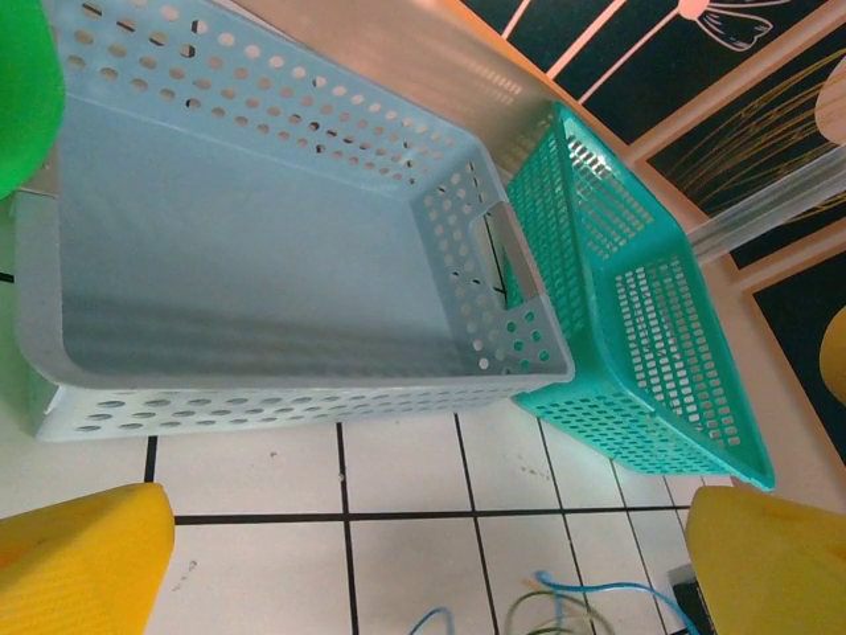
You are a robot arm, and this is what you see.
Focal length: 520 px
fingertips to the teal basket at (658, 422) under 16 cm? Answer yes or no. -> no
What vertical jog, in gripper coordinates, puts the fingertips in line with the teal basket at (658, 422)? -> 14.3 cm down
